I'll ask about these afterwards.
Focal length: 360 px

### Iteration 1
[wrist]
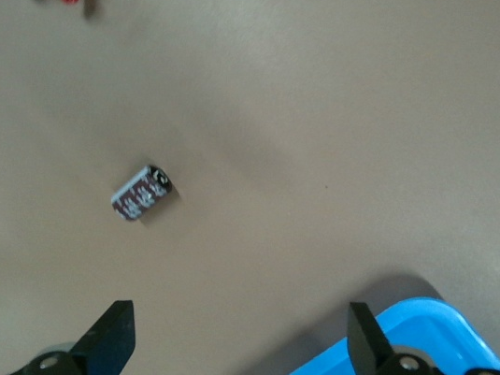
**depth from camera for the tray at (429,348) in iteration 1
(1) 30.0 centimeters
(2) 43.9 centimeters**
1


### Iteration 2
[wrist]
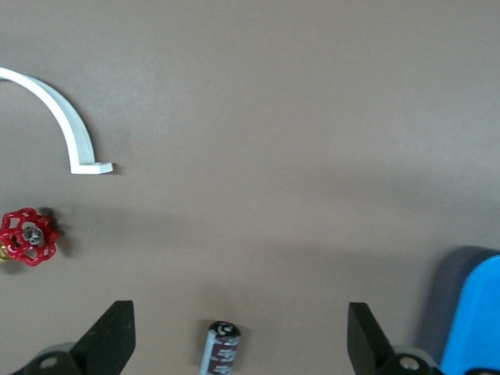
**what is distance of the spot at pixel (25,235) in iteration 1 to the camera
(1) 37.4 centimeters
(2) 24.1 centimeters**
1


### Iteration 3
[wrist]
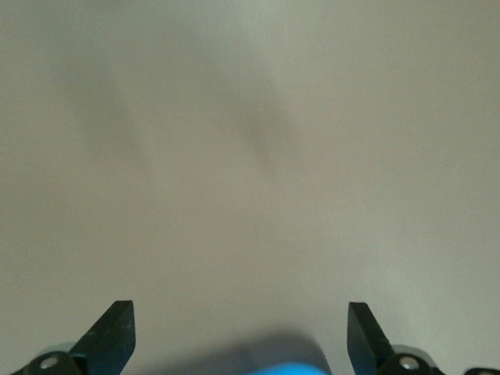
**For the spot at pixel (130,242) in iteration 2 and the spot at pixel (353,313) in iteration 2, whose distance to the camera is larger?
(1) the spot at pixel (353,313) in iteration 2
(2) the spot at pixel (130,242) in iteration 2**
2

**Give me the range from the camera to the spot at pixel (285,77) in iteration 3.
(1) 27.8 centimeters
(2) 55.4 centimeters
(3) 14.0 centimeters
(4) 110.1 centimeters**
1

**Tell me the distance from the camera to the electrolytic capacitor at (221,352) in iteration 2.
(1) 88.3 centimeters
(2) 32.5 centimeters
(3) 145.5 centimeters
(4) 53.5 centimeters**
2

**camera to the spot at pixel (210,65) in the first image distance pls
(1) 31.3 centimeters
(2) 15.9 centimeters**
1

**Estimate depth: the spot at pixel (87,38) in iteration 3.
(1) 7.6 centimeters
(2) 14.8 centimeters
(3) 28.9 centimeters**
3

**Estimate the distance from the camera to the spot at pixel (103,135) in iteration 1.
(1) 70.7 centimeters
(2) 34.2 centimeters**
2

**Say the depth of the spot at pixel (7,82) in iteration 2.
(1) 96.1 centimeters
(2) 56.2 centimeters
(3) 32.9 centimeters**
3

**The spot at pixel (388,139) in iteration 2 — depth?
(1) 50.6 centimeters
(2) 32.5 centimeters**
2

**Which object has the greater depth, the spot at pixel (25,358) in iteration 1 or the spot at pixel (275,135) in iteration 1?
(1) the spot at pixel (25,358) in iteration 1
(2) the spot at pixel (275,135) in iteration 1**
1

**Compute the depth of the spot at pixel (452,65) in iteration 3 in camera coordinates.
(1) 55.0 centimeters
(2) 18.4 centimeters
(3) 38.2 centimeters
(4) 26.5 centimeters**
4

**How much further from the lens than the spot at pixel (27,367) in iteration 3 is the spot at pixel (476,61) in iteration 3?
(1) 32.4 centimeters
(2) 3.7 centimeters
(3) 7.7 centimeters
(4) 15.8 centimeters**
4

